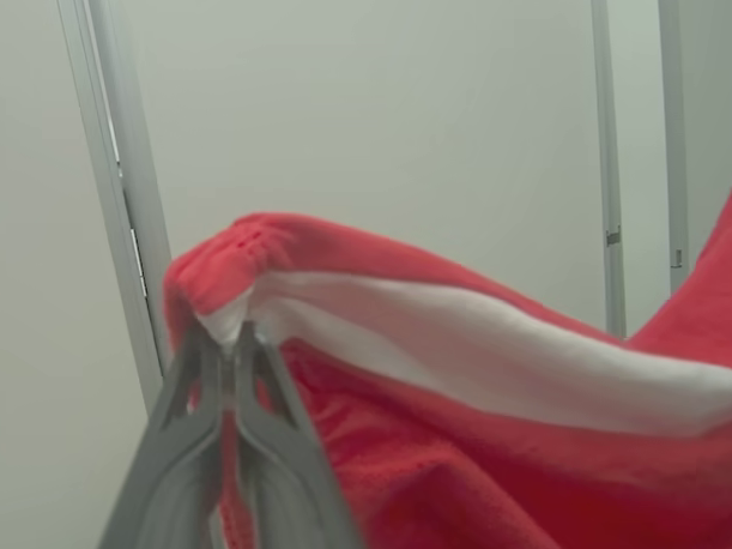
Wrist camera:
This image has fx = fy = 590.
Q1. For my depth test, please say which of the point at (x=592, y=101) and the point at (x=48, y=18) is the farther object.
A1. The point at (x=592, y=101).

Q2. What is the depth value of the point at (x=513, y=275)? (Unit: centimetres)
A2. Roughly 113.6 cm.

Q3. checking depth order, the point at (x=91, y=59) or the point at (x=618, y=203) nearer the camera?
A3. The point at (x=91, y=59).

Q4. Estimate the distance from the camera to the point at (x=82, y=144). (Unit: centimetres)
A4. Roughly 60.1 cm.

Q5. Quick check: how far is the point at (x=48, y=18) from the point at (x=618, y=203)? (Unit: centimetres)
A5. Roughly 115.8 cm.

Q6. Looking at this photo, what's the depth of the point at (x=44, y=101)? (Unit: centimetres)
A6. Roughly 57.0 cm.

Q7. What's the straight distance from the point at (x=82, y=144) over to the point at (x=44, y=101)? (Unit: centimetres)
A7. Roughly 5.8 cm.

